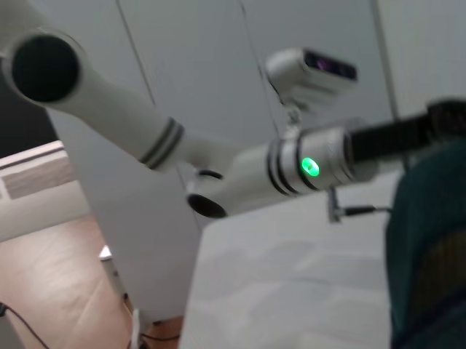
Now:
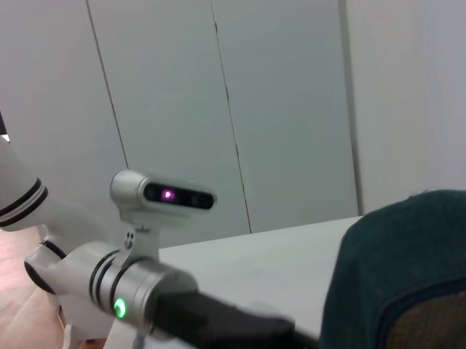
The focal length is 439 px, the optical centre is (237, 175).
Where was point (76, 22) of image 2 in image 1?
[107, 22]
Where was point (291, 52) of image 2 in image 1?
[315, 20]
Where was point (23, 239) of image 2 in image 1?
[79, 239]
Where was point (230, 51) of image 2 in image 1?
[255, 28]
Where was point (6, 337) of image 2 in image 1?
[79, 329]
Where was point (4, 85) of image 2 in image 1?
hidden
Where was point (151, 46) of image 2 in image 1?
[179, 34]
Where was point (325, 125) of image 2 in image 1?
[357, 87]
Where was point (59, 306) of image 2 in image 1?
[124, 294]
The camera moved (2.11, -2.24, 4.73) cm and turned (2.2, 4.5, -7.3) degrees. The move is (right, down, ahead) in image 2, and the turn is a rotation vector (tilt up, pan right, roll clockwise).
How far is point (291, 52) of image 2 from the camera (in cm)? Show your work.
Match in image 1: (315, 20)
Lens distortion: small
With the camera's turn undone = (315, 20) rotated by (-2.2, -4.5, 7.3) degrees = (297, 49)
Shift in x = 297 - 291 = 6 px, too small to triangulate
Depth by eye ~ 119.6 cm
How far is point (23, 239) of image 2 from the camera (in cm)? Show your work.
Match in image 1: (79, 239)
Lens distortion: small
With the camera's turn undone = (79, 239) rotated by (-2.2, -4.5, 7.3) degrees = (30, 235)
Shift in x = 30 - 23 = 7 px, too small to triangulate
Depth by eye ~ 309.8 cm
